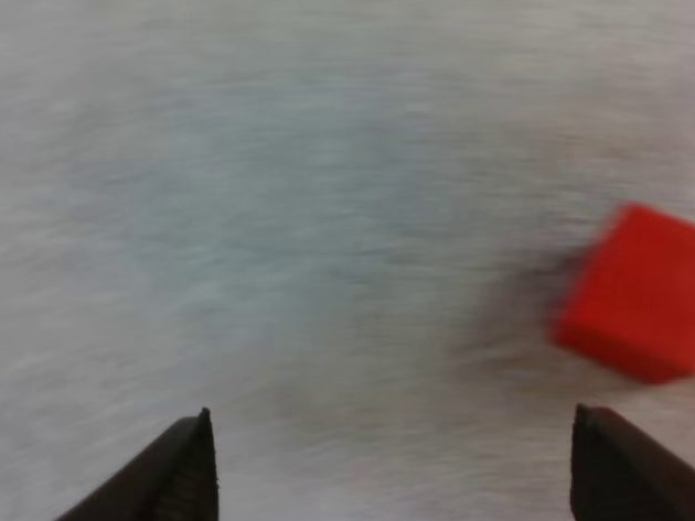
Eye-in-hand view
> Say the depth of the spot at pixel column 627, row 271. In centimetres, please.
It's about 18.6 cm away.
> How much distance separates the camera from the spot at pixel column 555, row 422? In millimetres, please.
It's about 214 mm away.
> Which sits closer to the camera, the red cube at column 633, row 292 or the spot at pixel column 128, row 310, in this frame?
The red cube at column 633, row 292, I think.
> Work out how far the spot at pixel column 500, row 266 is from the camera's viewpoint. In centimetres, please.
The camera is 23.0 cm from the spot at pixel column 500, row 266.
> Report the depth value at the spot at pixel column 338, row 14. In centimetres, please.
Its depth is about 26.6 cm.
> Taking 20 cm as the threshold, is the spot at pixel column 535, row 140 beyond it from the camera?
Yes.
